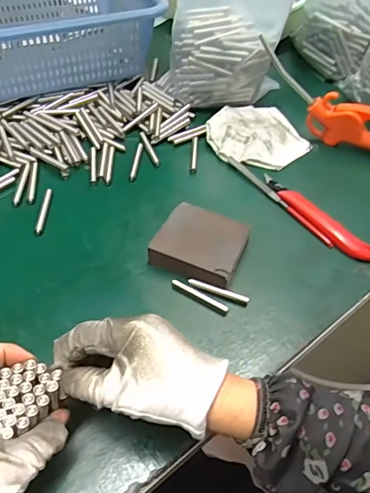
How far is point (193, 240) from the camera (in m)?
0.414
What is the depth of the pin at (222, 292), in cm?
40.8
